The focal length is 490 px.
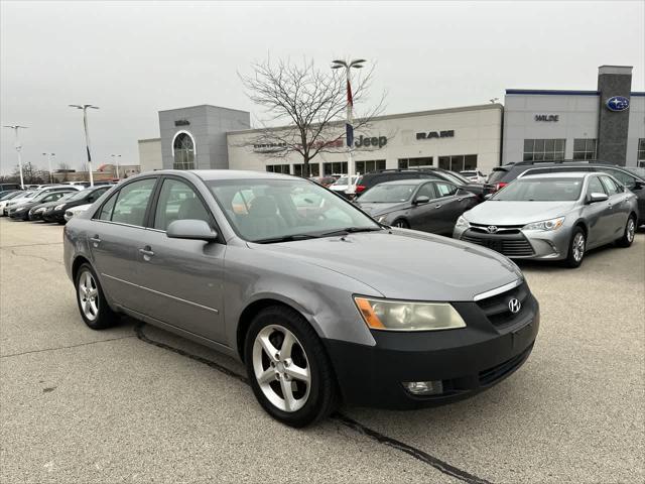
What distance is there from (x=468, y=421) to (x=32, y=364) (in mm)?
3416

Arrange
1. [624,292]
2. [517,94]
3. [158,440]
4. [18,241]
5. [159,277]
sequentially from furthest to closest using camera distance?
[517,94] > [18,241] > [624,292] > [159,277] > [158,440]

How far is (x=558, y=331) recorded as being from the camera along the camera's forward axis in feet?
14.8

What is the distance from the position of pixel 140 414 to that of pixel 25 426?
672 millimetres

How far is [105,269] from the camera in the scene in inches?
177

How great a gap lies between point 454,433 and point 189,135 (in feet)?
206

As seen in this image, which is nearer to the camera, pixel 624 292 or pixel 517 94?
pixel 624 292

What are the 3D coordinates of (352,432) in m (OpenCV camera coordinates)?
(0.17, 1.11, 2.83)

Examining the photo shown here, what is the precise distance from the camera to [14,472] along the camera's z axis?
250cm

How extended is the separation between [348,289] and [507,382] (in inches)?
63.9

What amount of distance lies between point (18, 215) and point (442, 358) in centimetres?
2659

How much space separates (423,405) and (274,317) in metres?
0.96

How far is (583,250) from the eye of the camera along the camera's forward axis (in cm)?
757

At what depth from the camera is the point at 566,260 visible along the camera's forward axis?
7.31 meters

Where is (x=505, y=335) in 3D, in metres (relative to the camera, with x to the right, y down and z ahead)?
(1.01, 0.51, 2.67)

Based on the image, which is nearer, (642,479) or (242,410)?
(642,479)

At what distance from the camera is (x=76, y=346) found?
440 cm

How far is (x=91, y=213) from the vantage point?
4.98m

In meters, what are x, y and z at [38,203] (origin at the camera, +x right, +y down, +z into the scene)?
(-13.76, -1.88, 23.56)

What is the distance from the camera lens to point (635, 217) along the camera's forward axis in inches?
374

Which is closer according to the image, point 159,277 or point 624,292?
point 159,277

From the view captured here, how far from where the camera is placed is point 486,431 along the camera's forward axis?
281 cm

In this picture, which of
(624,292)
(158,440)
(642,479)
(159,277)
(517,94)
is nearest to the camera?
(642,479)
